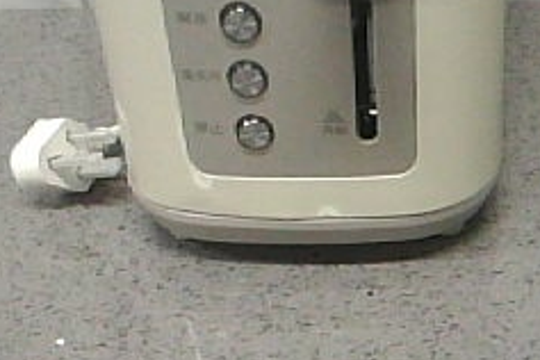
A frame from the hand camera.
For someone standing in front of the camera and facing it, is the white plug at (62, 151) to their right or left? Right
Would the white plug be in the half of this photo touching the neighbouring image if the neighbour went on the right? No
